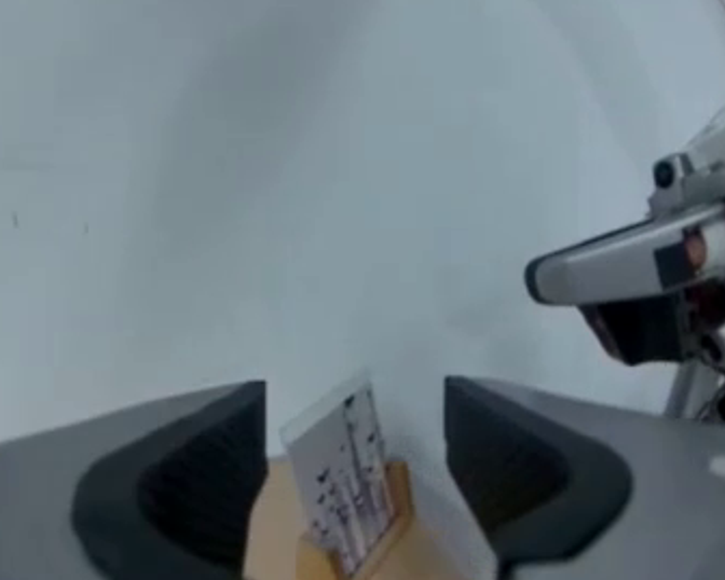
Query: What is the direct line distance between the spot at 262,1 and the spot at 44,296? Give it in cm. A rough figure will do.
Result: Approximately 41 centimeters
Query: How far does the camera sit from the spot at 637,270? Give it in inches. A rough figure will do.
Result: Approximately 5 inches
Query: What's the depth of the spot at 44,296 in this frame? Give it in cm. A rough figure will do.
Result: Approximately 26 centimeters
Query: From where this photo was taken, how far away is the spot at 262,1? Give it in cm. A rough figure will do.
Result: Approximately 27 centimeters
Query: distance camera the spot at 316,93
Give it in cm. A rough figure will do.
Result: Approximately 32 centimeters
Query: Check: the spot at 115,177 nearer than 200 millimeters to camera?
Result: No
